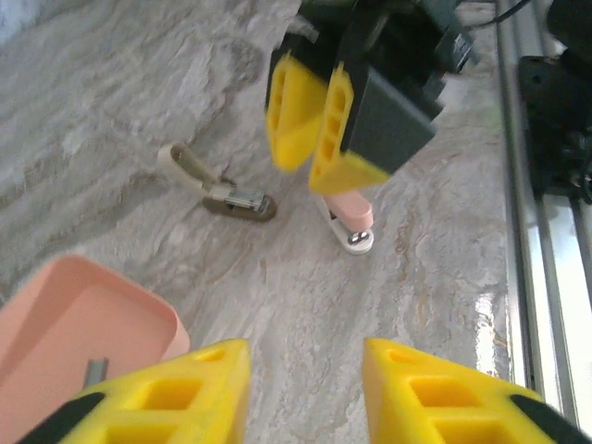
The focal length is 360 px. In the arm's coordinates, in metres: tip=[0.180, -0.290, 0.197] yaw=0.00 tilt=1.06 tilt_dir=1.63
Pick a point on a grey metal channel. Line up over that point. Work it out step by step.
Grey metal channel: pixel (549, 240)
Where the gripper would land: (335, 429)
Gap right in the picture ≈ 0.188 m
Gap up in the picture ≈ 0.139 m
Picture right, in the arm's axes = (cos(yaw), sin(yaw)) = (cos(0.00), sin(0.00)) = (1.000, 0.000)
Picture up, in the arm's axes = (-sin(yaw), cos(yaw)) = (0.000, 1.000)
Move = gap right × picture right + gap up × picture up = 0.188 × (1.000, 0.000) + 0.139 × (0.000, 1.000) = (0.188, 0.139) m
Target = tip + move = (0.180, -0.290) + (0.188, 0.139) = (0.368, -0.151) m
Distance to move = √(0.188² + 0.139²) = 0.234 m
Already lined up (within 0.02 m)? 0.234 ≥ 0.02, so no
